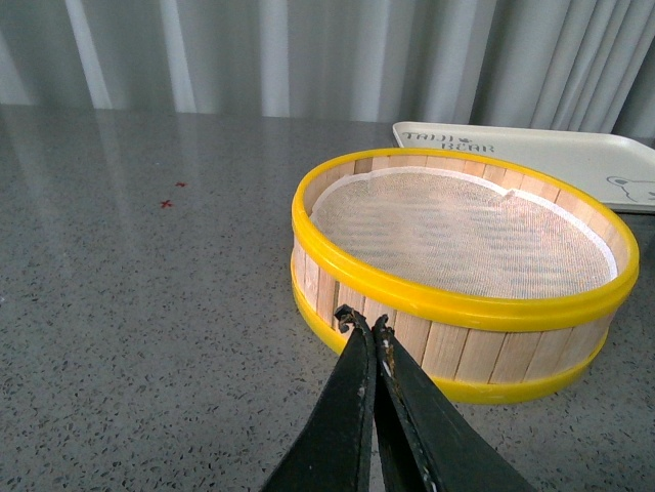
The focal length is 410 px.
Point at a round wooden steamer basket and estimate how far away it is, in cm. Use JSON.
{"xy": [487, 349], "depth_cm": 19.6}
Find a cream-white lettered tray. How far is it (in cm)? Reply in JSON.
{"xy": [610, 166], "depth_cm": 57.0}
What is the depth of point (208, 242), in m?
0.343
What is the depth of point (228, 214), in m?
0.386
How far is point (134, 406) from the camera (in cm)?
20.4
